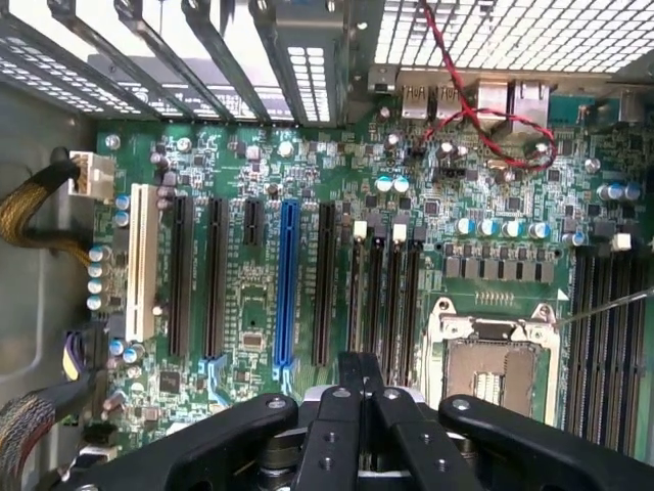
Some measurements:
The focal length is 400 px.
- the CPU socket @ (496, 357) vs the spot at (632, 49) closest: The spot at (632, 49).
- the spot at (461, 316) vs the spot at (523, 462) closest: The spot at (523, 462).
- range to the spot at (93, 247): 232 millimeters.
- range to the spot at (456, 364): 225 millimeters.
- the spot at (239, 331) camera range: 232 millimeters.
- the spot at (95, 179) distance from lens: 210 millimeters.
